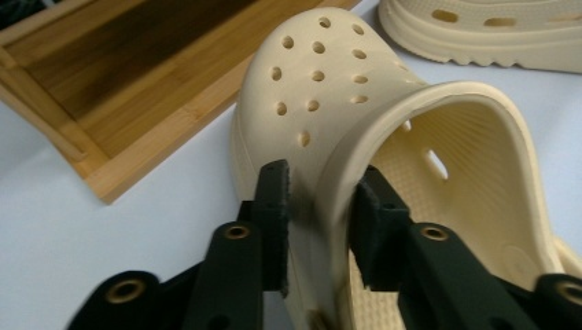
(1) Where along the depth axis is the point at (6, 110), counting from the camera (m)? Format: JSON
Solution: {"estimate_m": 0.232}
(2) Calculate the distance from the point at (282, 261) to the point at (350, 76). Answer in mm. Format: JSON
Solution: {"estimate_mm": 92}
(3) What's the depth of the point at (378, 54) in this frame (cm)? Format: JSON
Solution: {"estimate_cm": 14.4}
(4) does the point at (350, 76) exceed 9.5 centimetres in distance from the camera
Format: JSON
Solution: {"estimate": true}
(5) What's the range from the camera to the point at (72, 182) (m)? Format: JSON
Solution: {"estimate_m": 0.197}
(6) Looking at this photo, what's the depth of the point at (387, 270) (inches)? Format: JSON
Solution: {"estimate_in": 2.9}
